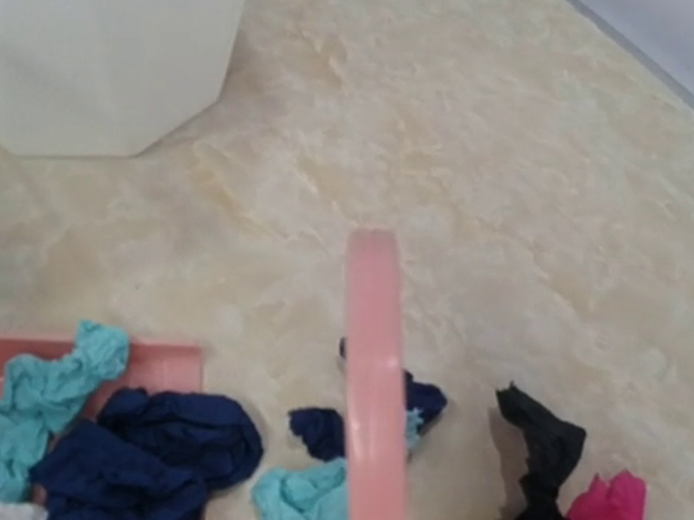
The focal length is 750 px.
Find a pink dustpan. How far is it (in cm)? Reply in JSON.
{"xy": [375, 416], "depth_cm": 13.6}
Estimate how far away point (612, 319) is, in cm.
38.9
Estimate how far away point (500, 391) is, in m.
0.334
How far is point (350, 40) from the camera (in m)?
0.455
